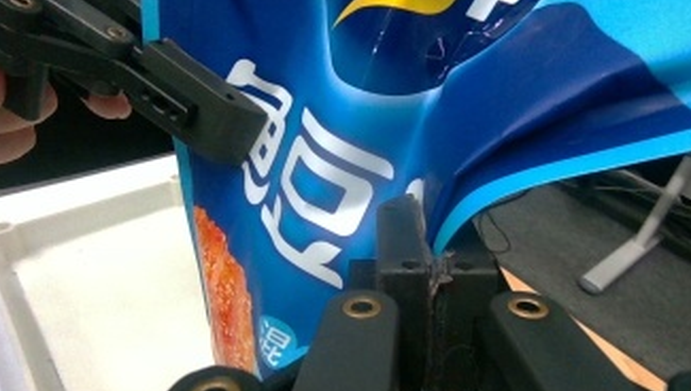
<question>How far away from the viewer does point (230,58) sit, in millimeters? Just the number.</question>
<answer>132</answer>
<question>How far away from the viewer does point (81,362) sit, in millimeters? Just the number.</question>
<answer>373</answer>
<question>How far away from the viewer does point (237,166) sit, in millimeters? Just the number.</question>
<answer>140</answer>
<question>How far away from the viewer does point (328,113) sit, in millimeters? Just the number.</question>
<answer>115</answer>
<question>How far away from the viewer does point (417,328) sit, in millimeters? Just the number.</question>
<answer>76</answer>
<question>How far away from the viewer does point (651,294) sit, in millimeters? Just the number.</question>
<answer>1407</answer>
